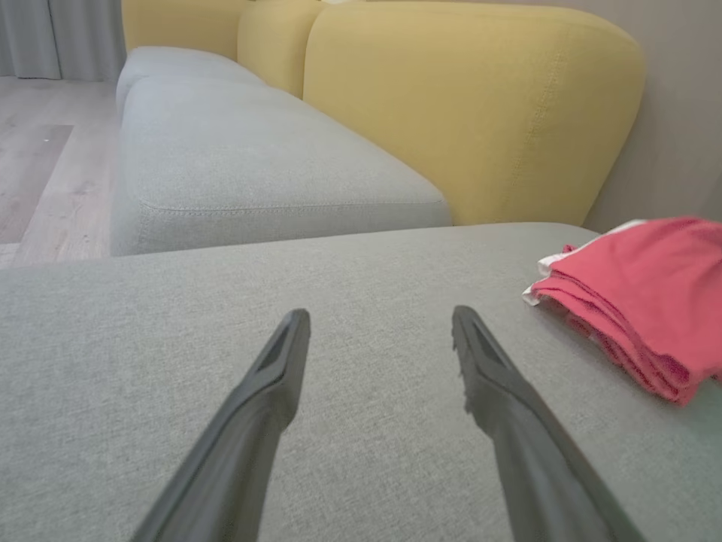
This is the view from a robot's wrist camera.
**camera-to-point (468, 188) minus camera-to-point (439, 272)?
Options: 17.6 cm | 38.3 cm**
38.3 cm

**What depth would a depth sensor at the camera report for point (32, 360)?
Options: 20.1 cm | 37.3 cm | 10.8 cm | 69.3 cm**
20.1 cm

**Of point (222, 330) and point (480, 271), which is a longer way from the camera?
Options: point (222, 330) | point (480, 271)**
point (480, 271)

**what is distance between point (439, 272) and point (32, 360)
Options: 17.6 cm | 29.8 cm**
29.8 cm

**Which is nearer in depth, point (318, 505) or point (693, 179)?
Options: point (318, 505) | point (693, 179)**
point (318, 505)

